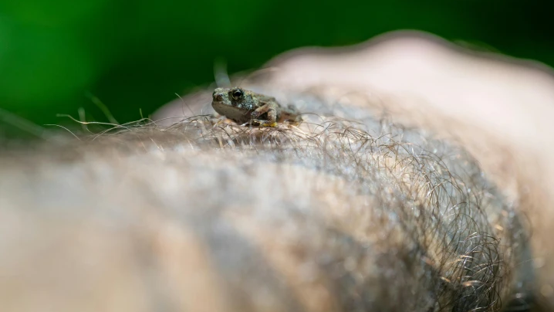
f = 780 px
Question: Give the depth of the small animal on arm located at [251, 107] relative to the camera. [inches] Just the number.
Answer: 4

